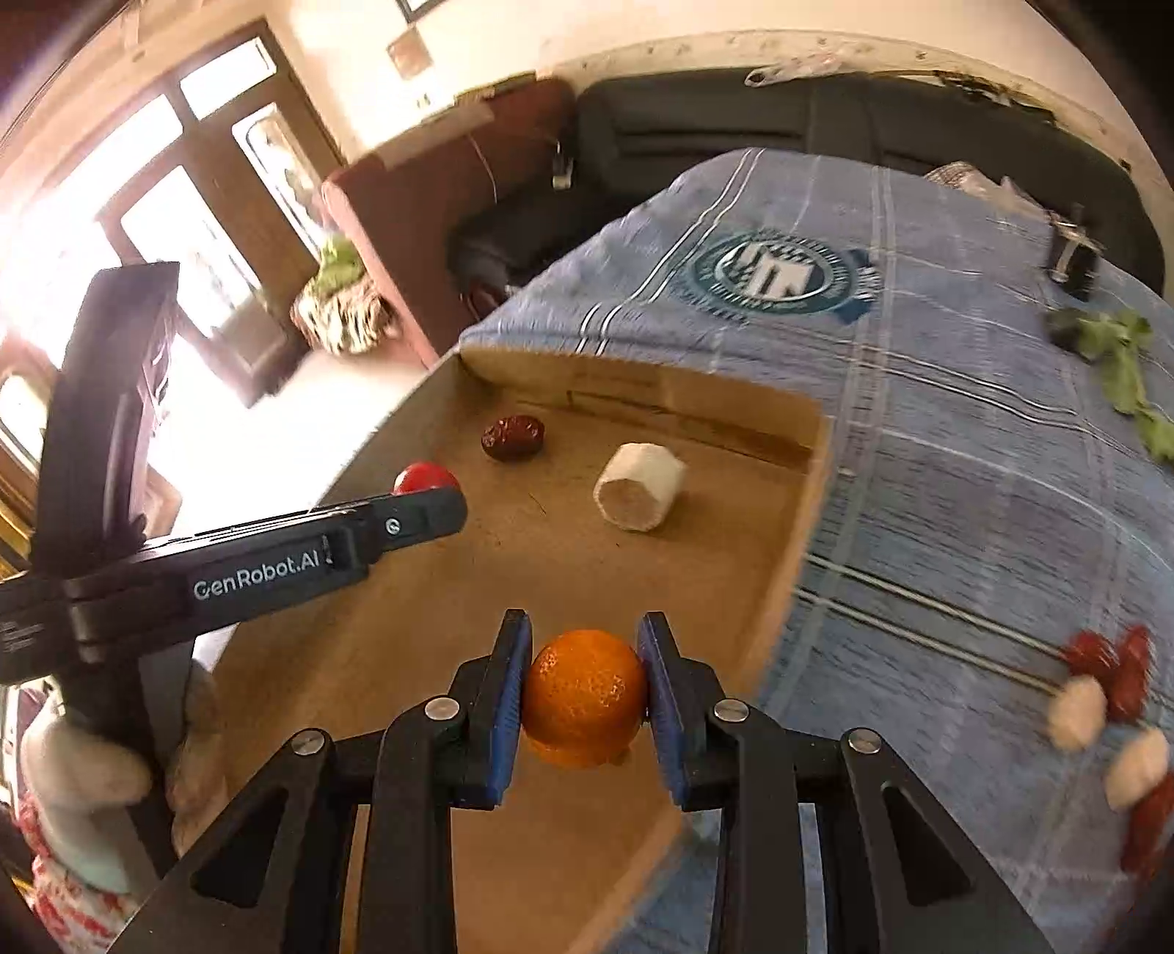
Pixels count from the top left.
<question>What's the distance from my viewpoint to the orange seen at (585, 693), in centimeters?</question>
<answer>About 9.6 cm.</answer>
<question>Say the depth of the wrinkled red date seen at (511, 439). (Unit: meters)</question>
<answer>About 0.225 m.</answer>
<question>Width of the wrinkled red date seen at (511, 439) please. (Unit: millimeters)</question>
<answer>About 24 mm.</answer>
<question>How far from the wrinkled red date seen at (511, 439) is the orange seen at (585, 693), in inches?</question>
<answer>About 6.1 in.</answer>
